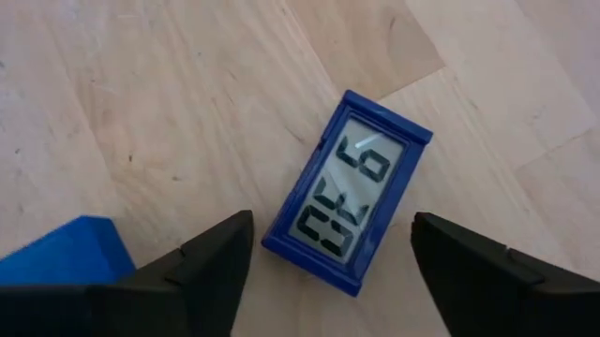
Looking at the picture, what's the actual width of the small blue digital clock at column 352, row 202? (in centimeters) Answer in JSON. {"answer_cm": 3.4}
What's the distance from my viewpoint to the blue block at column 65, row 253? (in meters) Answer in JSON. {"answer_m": 0.093}
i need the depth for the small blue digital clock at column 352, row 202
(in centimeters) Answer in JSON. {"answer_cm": 10.4}
